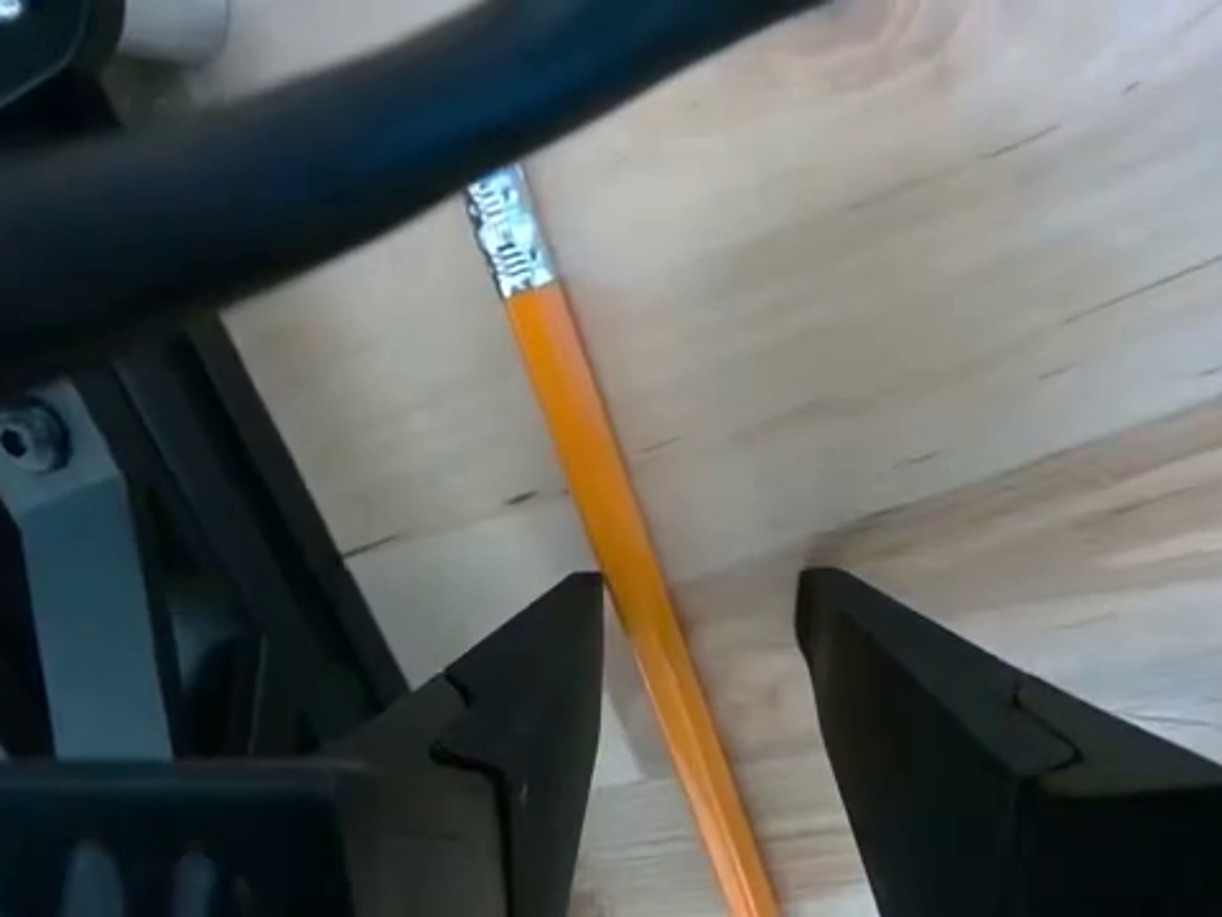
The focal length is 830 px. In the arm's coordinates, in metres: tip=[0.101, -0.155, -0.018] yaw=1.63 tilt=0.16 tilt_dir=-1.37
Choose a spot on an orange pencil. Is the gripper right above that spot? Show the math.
Orange pencil: at (591, 485)
Where the gripper would land: (713, 609)
Error right in the picture ~ -0.015 m
Error up in the picture ~ 0.018 m
Picture right, in the arm's axes = (cos(yaw), sin(yaw)) = (cos(1.63), sin(1.63)) = (-0.059, 0.998)
Picture up, in the arm's axes = (-sin(yaw), cos(yaw)) = (-0.998, -0.059)
Move = error right * picture right + error up * picture up = -0.015 * (-0.059, 0.998) + 0.018 * (-0.998, -0.059) = (-0.017, -0.016) m
New position = tip + move = (0.101, -0.155) + (-0.017, -0.016) = (0.084, -0.171) m
Distance to move = sqrt((-0.017)**2 + (-0.016)**2) = 0.023 m
Lined up (within 0.02 m)? 0.023 >= 0.02, so no
